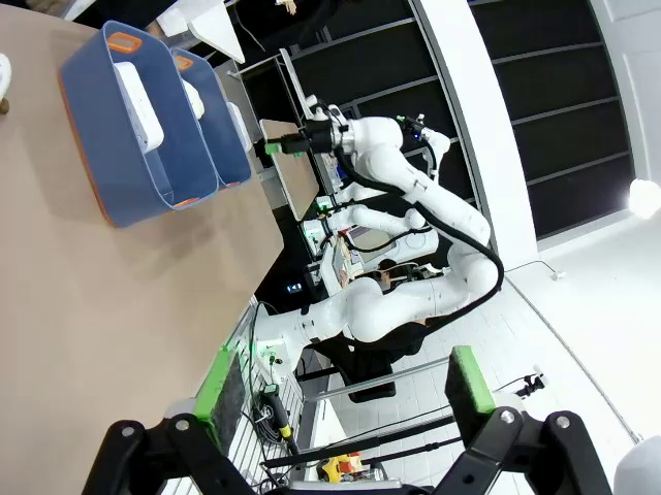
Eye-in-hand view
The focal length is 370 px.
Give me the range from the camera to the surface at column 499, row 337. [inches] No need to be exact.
125
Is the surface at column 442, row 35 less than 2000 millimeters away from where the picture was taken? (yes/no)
No
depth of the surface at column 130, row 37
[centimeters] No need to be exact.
43
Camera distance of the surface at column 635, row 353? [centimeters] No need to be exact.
214
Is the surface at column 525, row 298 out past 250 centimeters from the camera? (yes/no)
Yes
